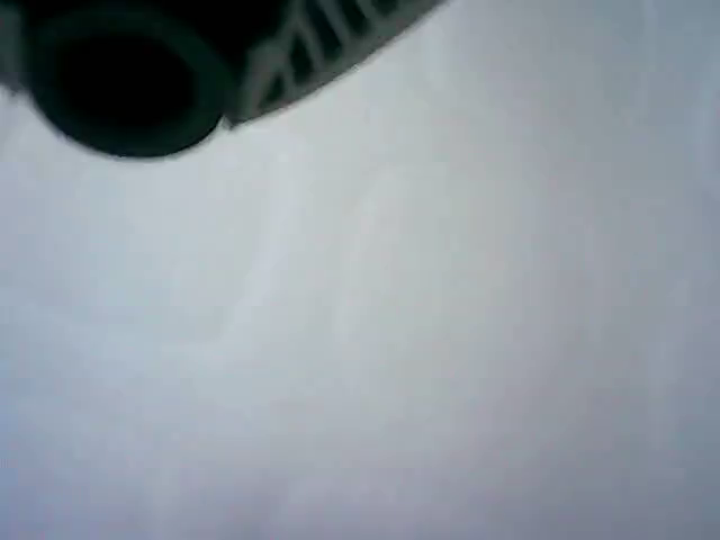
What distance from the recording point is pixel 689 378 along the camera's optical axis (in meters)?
0.25

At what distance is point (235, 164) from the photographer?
220mm

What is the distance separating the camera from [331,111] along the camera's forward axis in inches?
8.37

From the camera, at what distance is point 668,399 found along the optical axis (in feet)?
0.82

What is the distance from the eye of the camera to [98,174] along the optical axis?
223 millimetres

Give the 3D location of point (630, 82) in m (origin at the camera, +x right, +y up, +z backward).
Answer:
(0.112, 0.072, -0.207)

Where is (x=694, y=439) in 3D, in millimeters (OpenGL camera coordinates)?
(171, -89, -257)

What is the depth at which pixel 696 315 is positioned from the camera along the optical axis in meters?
0.24

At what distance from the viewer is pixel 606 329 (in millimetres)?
240

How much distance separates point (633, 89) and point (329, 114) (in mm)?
124

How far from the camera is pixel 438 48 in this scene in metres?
0.20
